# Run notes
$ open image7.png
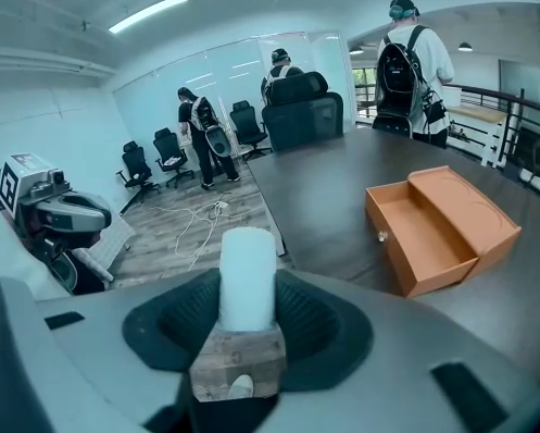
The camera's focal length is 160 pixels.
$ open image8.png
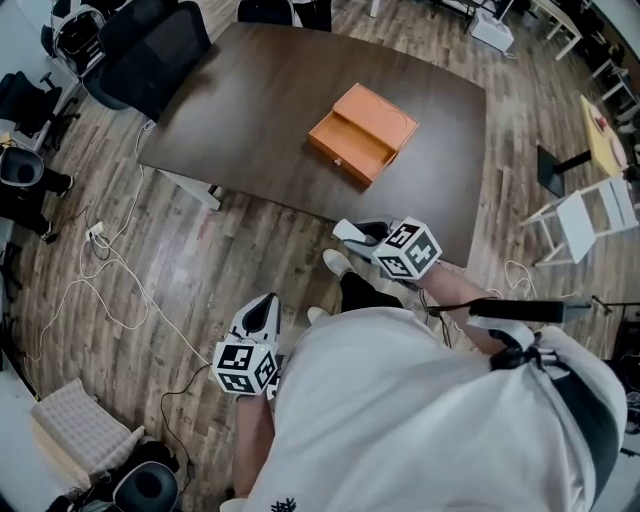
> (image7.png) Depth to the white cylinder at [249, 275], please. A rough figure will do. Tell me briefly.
Roughly 4 inches.
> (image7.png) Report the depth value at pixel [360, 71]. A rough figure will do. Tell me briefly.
Maybe 131 inches.
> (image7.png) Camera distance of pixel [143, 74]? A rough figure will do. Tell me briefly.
It's 79 inches away.
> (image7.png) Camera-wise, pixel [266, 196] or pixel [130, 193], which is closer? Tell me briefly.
Pretty sure it's pixel [266, 196].
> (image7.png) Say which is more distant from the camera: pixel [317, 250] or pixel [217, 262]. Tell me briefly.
That would be pixel [217, 262].
